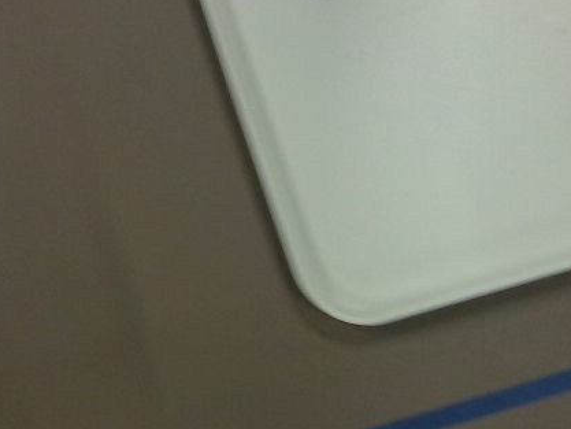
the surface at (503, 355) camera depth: 12.5 inches
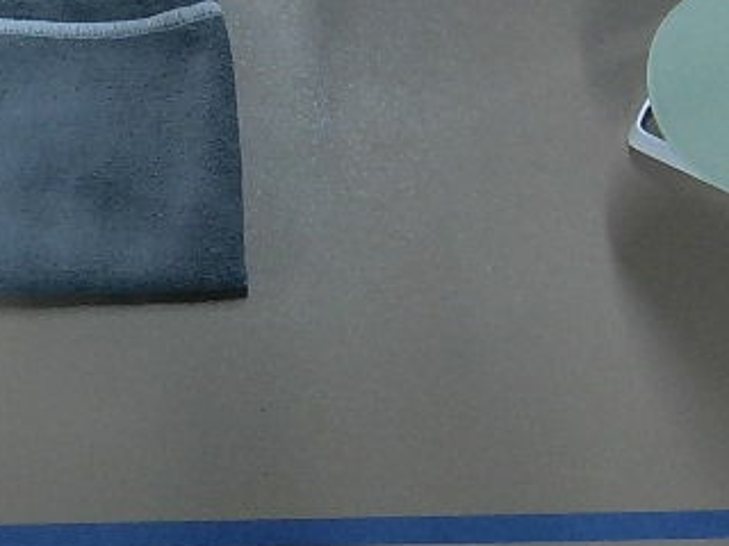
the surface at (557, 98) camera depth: 17.3 inches
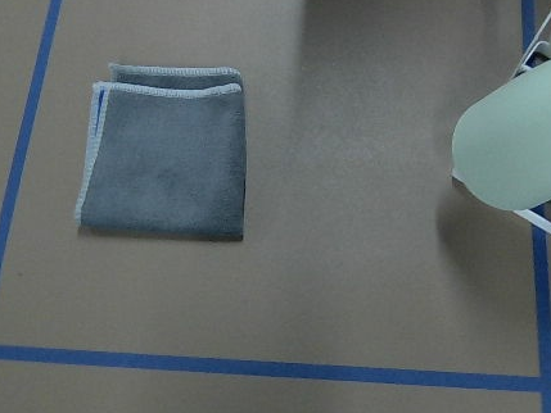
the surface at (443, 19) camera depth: 18.9 inches
